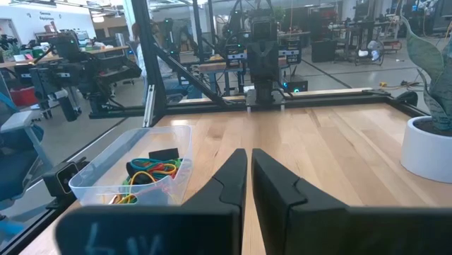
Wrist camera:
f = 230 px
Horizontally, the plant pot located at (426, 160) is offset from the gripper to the right.
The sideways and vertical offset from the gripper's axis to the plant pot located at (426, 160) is 12in right and 5in down.
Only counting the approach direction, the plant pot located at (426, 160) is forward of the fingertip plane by 9in.
